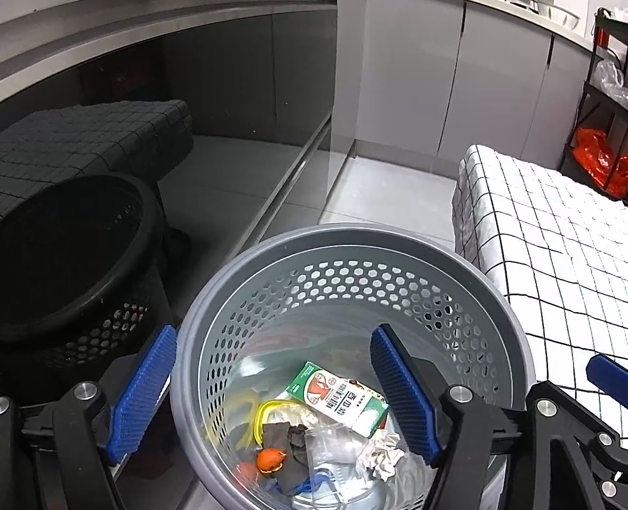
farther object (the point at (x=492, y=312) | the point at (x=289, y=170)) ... the point at (x=289, y=170)
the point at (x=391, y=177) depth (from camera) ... 1243 mm
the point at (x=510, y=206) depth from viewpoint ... 394 mm
